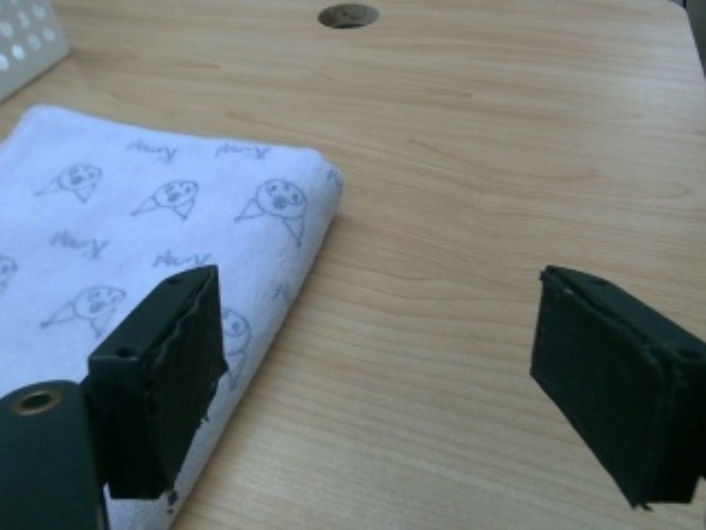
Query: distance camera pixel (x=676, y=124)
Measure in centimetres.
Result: 27 centimetres
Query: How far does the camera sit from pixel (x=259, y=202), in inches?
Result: 7 inches
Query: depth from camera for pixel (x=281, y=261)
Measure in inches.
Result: 7 inches
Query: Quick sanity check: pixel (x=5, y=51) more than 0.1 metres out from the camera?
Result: yes
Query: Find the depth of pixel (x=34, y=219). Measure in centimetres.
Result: 20 centimetres
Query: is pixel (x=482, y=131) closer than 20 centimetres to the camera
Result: no
